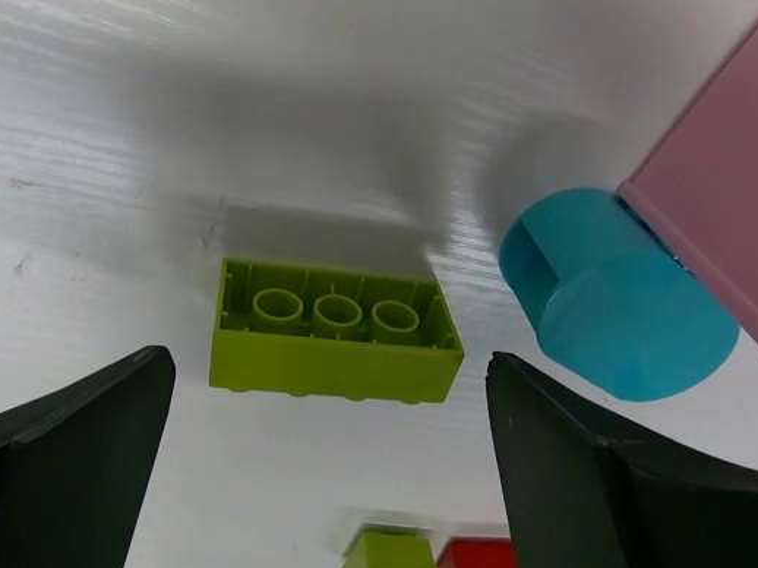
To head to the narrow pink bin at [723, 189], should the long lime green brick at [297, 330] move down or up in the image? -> up
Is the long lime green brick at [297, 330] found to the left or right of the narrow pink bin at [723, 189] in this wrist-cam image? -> left
